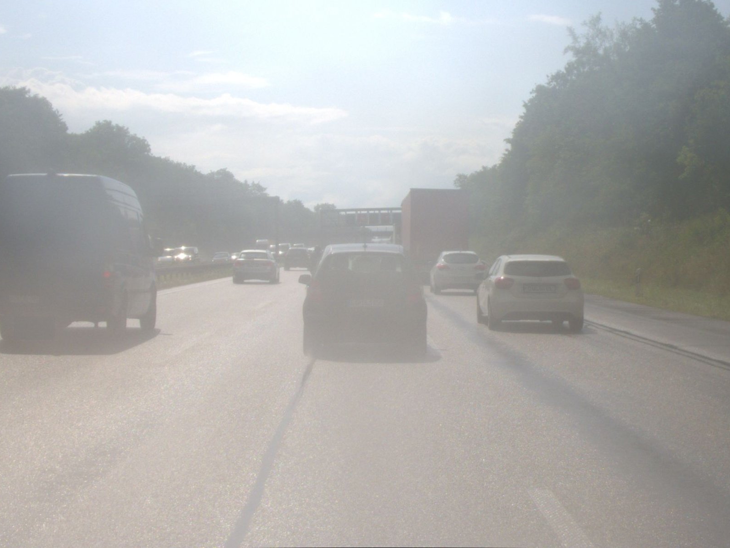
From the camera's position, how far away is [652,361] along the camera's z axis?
20.6 metres

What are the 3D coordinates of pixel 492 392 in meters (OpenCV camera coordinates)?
(1.33, 1.22, 16.29)

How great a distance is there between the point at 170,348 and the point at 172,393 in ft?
23.8

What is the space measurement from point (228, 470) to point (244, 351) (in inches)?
462

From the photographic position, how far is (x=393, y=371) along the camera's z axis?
62.2 ft

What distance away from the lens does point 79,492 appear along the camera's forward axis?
9479mm

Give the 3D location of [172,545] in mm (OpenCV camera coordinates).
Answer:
(-991, 1384, 8054)

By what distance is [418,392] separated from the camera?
52.9 feet

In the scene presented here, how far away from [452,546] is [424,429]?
4953 millimetres

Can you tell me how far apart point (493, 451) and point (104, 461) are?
2864 mm

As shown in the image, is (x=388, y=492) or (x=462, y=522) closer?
(x=462, y=522)

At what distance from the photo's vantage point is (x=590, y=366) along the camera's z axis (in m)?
19.9

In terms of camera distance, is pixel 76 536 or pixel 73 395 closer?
pixel 76 536

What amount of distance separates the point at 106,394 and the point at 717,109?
57247mm

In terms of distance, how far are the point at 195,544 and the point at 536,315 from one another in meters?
20.9

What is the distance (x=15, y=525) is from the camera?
329 inches

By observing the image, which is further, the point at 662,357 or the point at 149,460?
the point at 662,357

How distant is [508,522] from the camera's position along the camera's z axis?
863 centimetres

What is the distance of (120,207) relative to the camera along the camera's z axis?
79.4ft

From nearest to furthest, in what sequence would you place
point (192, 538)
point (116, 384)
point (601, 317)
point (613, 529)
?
point (192, 538) < point (613, 529) < point (116, 384) < point (601, 317)

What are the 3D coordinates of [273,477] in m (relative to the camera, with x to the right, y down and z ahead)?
(-0.59, 1.30, 10.05)

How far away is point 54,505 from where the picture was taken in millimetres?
9326

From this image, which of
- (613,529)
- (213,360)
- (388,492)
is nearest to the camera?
(613,529)
